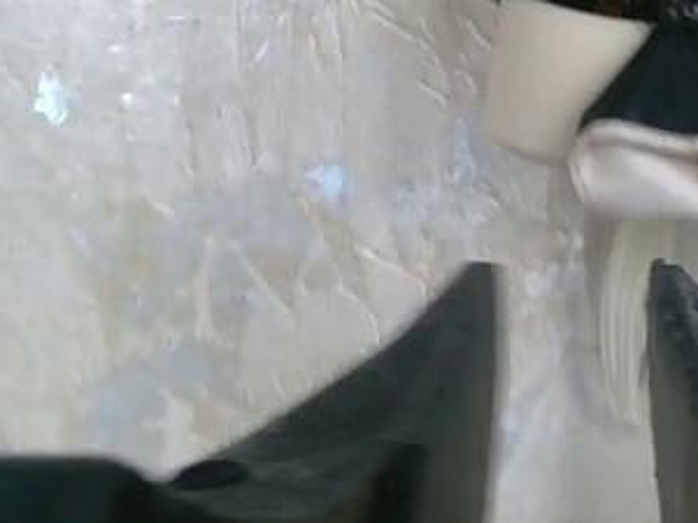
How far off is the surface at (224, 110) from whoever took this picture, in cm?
About 20.4 cm.
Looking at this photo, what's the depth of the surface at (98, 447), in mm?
About 236 mm.
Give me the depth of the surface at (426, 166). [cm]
About 20.4 cm.
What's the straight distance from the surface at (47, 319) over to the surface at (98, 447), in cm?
About 3.1 cm.
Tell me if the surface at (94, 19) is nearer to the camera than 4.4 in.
Nope.
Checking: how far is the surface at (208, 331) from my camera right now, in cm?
About 22.4 cm.
